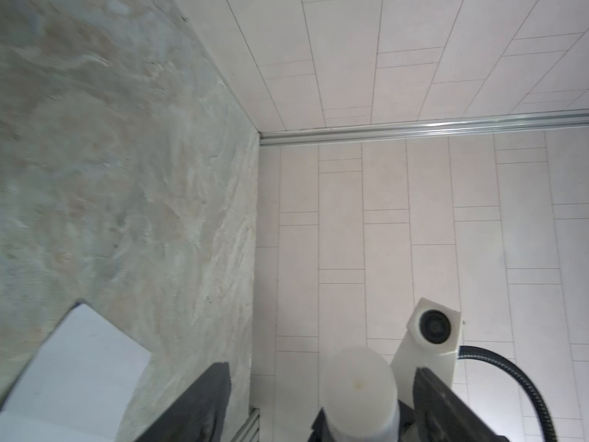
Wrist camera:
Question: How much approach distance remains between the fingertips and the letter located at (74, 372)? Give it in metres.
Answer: Approximately 0.102 m.

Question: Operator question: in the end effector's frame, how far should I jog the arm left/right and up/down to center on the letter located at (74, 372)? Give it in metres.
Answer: Left by 0.233 m, down by 0.136 m.

